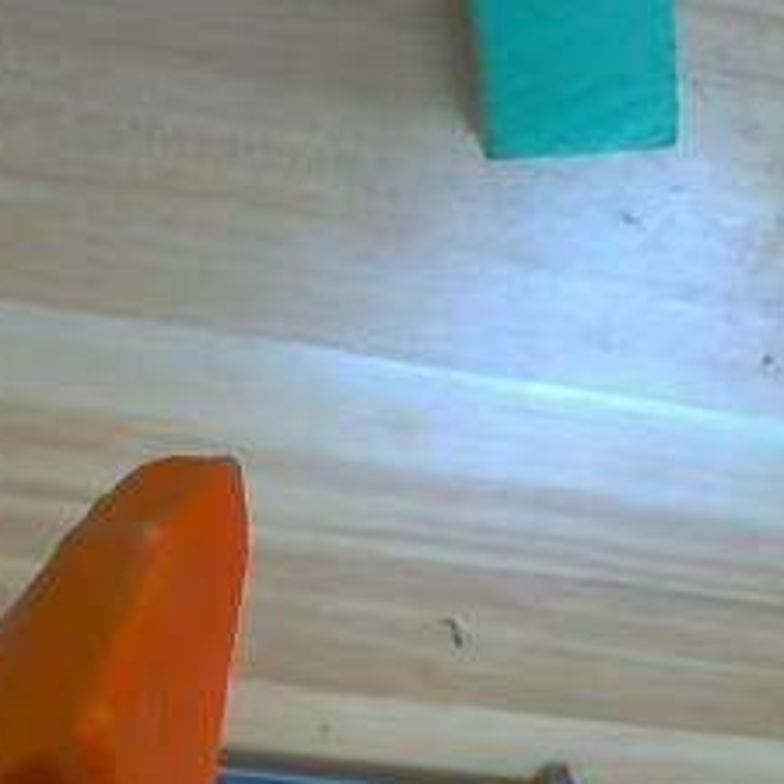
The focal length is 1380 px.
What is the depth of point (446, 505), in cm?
35.1
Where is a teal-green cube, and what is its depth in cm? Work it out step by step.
Position in the image: (575, 26)
Edges: (478, 59), (673, 45)
Span in the image = √((673 − 478)² + (59 − 45)²) = 196 px
Actual span ≈ 4.0 cm
Depth = focal length × actual span / span in the image = 1380 × 4.0 / 196 = 28.2 cm
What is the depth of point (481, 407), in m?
0.344
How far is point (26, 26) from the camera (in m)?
0.304
